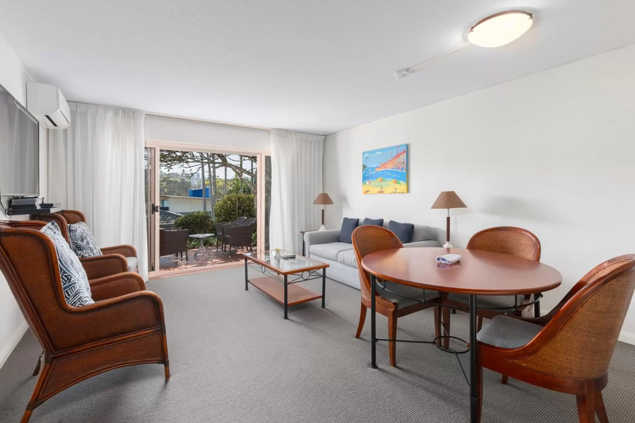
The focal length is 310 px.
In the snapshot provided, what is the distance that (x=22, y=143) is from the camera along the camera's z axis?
253cm

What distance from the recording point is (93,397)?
183 cm

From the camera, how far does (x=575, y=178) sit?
2.77m

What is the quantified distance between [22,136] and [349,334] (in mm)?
3198

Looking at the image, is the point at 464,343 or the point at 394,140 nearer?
the point at 464,343

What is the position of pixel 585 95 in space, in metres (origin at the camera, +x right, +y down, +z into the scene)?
(2.38, -1.03, 2.70)

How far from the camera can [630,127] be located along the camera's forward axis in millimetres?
2477

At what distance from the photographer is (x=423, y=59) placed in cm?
271

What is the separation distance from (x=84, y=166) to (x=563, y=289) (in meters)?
5.54

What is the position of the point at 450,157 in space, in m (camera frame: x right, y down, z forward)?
(1.67, -0.68, 3.82)

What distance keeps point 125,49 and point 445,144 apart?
3505mm

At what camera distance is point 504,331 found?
159 cm

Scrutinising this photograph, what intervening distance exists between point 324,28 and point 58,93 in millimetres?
2659

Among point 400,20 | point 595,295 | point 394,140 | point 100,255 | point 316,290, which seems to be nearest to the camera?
point 595,295

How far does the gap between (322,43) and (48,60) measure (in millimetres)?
2425

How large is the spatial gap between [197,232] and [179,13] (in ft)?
16.7

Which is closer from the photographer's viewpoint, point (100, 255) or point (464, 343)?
point (464, 343)

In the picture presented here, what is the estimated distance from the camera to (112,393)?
1862mm

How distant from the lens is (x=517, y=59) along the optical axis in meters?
2.70

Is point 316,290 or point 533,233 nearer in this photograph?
point 533,233

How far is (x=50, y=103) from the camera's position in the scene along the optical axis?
2943 millimetres

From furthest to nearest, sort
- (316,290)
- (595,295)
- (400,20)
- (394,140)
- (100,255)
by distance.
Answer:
(394,140) → (316,290) → (100,255) → (400,20) → (595,295)

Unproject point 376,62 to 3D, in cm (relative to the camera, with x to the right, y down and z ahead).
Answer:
(53, -135, 275)
